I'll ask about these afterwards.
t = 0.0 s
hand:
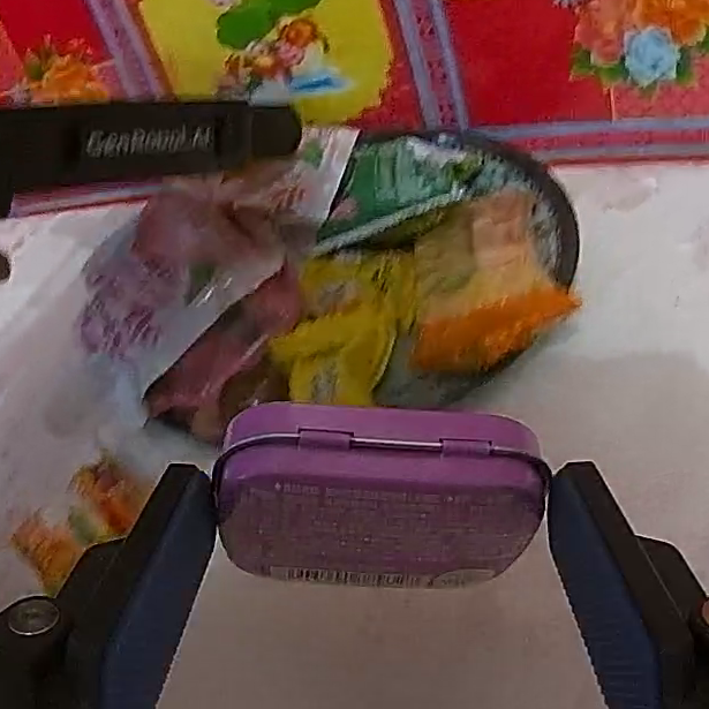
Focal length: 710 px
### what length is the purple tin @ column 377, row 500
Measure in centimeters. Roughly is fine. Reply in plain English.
Somewhere around 5 cm.

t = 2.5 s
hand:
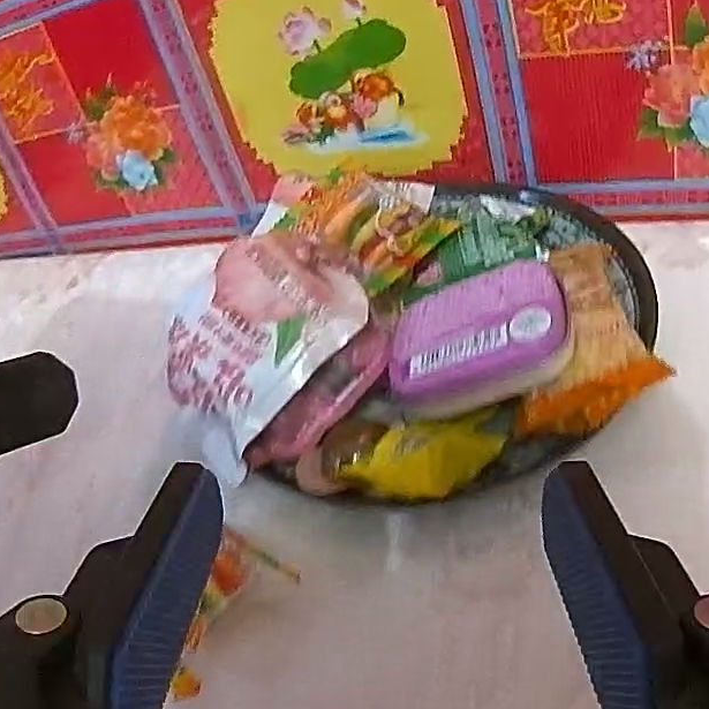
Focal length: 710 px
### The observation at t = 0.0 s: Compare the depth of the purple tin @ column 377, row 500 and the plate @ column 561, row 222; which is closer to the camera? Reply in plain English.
Going with the purple tin.

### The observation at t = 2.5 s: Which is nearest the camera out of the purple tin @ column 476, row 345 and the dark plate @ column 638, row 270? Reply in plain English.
The purple tin.

